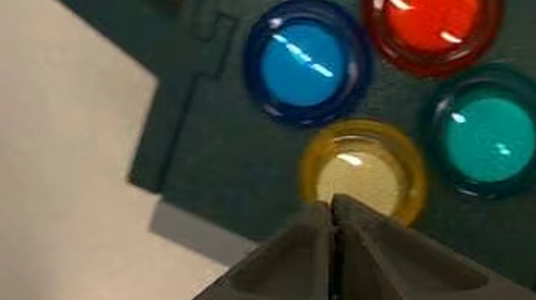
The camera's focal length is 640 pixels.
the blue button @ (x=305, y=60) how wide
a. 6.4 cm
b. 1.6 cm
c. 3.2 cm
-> c
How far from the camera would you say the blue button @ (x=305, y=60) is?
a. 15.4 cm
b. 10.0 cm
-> a
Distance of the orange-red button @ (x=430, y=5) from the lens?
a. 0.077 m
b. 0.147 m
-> b
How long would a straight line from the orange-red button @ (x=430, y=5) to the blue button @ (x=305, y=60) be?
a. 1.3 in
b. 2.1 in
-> a
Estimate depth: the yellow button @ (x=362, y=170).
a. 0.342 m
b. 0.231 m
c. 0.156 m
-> c
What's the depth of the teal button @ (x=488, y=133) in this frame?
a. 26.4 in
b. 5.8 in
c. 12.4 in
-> b
